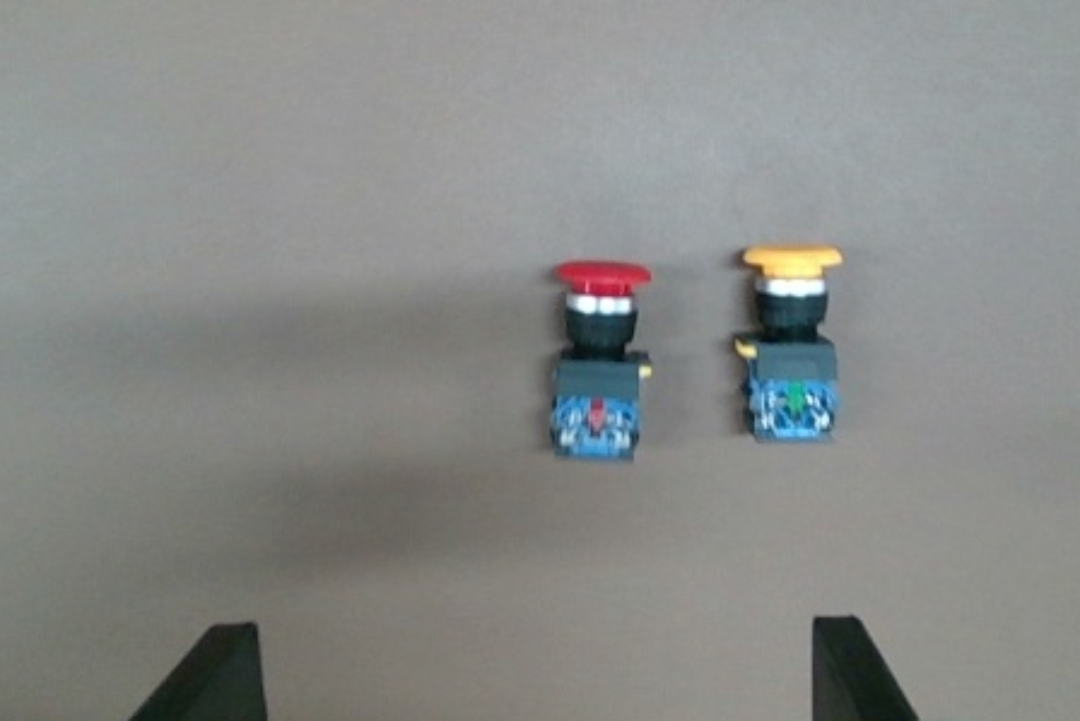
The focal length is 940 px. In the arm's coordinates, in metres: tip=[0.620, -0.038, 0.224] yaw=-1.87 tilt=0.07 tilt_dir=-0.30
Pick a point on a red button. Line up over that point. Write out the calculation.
Red button: at (599, 367)
Where the gripper would land: (566, 423)
Error right in the image ≈ 0.012 m
Error up in the image ≈ 0.022 m
Image right, in the arm's axes = (cos(yaw), sin(yaw)) = (cos(-1.87), sin(-1.87)) = (-0.295, -0.956)
Image up, in the arm's axes = (-sin(yaw), cos(yaw)) = (0.956, -0.295)
Move = error right · image right + error up · image up = 0.012 · (-0.295, -0.956) + 0.022 · (0.956, -0.295) = (0.017, -0.018) m
Target = tip + move = (0.620, -0.038) + (0.017, -0.018) = (0.637, -0.056) m
Distance to move = √(0.017² + (-0.018)²) = 0.025 m
Lined up already (within 0.02 m)? 0.025 ≥ 0.02, so no
